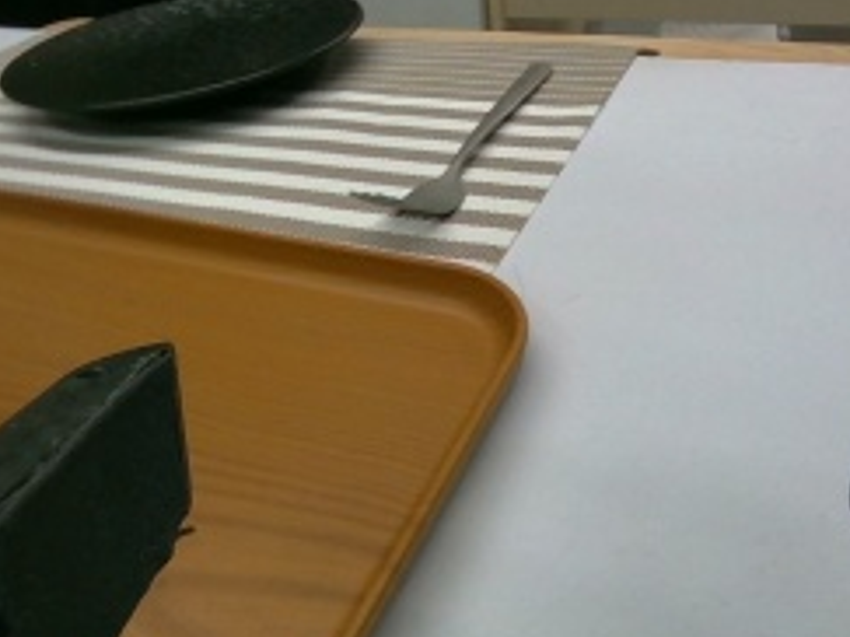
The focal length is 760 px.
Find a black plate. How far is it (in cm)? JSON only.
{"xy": [162, 54], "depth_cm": 46.8}
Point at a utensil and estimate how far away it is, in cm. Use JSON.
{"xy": [435, 197], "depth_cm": 29.9}
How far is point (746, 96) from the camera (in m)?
0.351
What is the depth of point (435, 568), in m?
0.166
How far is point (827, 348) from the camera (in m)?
0.210
